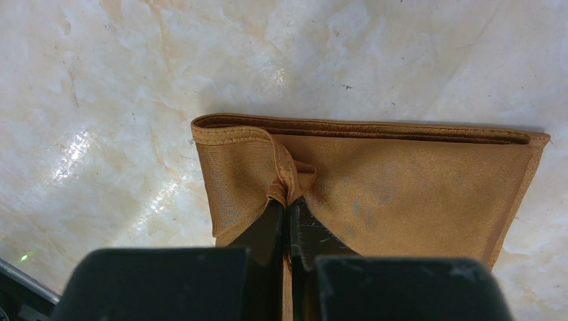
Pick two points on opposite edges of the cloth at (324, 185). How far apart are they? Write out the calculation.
Real size ≈ 17.0 cm
Edge pixels: (203, 176), (520, 200)
Size in the image = sqrt((520 - 203)^2 + (200 - 176)^2) = 318 px
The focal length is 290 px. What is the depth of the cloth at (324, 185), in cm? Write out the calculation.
Distance = focal length * real size / size in the image = 290 * 17.0 / 318 = 15.5 cm
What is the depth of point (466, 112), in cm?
13.4
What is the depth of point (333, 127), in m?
0.147
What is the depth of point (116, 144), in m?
0.170
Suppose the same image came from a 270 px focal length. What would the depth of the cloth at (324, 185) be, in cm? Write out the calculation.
Distance = focal length * real size / size in the image = 270 * 17.0 / 318 = 14.4 cm
